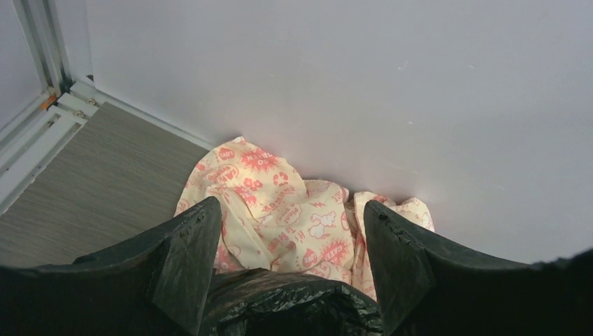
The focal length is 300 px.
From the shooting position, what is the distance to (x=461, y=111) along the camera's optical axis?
37.5cm

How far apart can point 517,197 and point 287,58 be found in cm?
41.8

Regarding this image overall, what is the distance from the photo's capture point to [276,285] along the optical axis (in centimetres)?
20.3

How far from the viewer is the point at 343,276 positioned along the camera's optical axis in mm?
454

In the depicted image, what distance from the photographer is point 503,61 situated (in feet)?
1.033

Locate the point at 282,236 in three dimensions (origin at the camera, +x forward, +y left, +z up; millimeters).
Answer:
(419, 19, -93)

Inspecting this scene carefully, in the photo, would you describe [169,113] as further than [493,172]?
Yes

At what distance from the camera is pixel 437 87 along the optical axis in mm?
356

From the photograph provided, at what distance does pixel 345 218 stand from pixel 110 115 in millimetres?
401

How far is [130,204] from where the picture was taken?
42.1cm

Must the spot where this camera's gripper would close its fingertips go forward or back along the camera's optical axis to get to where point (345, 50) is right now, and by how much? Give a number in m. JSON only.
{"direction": "forward", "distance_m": 0.195}

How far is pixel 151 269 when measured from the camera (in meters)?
0.077

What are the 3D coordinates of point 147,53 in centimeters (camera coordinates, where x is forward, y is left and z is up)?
(41.0, 20.3, 15.9)

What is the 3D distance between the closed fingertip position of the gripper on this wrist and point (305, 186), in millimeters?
385

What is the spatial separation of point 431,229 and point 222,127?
390 millimetres

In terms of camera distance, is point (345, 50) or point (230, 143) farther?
point (230, 143)

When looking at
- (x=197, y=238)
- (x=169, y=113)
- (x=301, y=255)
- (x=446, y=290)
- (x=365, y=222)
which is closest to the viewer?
(x=446, y=290)

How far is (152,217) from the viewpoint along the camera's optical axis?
425 millimetres

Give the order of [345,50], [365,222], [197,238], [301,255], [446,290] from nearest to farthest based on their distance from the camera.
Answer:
[446,290] → [197,238] → [365,222] → [345,50] → [301,255]

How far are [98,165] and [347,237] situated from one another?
384 mm

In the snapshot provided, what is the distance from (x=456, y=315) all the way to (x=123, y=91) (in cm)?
53.9

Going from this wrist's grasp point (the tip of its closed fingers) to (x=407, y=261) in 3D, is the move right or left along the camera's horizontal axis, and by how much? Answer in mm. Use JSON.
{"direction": "right", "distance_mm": 36}

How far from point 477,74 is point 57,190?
21.01 inches

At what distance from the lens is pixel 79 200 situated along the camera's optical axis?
0.396 meters

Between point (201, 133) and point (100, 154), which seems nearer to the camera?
point (100, 154)

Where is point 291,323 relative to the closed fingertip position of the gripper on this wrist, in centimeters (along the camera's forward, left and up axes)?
(6.6, 0.1, -9.2)

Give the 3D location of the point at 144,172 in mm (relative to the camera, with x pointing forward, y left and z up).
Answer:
(450, 227, -4)
